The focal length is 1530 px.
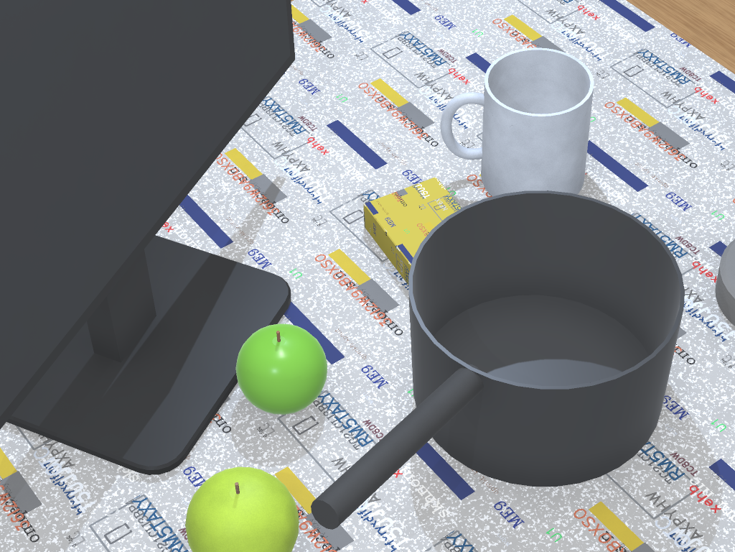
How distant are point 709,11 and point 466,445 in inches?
84.97

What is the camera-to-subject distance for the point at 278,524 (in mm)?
1041

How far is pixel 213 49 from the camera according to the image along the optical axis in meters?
1.177

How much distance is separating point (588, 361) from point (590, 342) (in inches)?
0.81

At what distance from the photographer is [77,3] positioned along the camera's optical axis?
98.1cm

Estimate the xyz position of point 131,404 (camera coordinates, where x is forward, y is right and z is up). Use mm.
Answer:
(1181, -182, -99)

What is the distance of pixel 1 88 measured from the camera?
3.053 ft

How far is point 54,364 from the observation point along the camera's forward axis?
1211mm

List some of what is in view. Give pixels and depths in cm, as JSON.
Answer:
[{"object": "monitor", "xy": [100, 196], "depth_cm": 108.3}, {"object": "pot", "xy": [535, 325], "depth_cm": 123.5}]

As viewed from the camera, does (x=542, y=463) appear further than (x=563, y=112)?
No

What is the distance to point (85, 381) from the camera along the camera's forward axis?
3.931ft

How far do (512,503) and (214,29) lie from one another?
1.383ft

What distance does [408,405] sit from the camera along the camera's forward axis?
1186 millimetres

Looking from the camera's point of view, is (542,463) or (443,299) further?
(443,299)

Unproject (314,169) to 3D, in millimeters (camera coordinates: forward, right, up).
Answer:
(1379, -48, 95)

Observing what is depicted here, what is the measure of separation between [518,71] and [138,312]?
15.50 inches

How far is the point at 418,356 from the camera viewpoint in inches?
44.27

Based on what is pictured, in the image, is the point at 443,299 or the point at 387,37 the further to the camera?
the point at 387,37
